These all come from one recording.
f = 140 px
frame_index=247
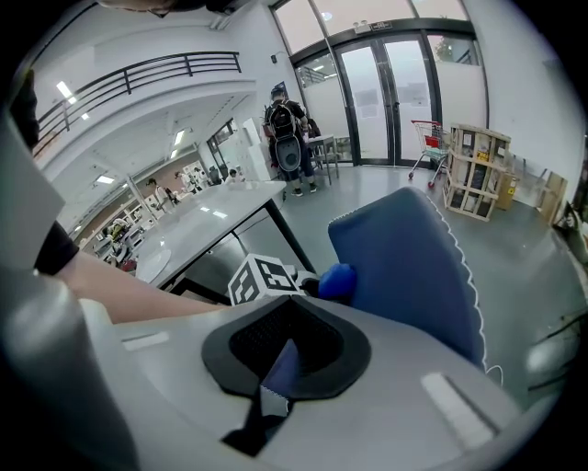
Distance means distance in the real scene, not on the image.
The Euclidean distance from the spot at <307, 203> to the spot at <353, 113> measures 7.1 ft.
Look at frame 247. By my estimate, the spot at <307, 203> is 6.7 ft from the camera.
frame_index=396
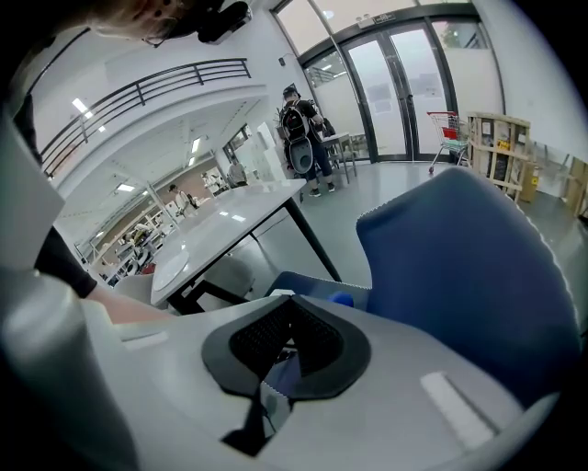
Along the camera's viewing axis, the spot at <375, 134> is 7.3 ft out.
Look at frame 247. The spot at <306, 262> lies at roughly 2.4 ft from the camera.
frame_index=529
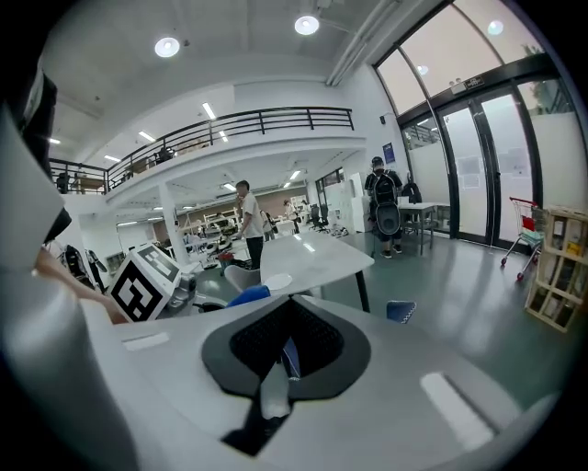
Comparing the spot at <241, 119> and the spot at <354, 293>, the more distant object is the spot at <241, 119>.
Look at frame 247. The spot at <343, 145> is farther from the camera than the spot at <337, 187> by 1.8 ft.
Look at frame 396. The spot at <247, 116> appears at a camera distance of 12.8 ft.
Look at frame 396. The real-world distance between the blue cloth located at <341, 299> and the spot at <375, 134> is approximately 10.7 ft.
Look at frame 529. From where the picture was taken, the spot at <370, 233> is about 11.7 ft away.
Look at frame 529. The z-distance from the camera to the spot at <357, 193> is 13.3 ft.
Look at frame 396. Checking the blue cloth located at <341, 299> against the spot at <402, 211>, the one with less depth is the spot at <402, 211>.
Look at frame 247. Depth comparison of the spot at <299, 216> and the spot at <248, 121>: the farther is the spot at <248, 121>.
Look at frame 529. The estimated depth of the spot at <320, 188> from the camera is 19.8 ft.
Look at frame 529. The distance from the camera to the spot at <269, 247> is 4.5 ft.
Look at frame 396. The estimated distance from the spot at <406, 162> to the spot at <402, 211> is 10.1 ft.
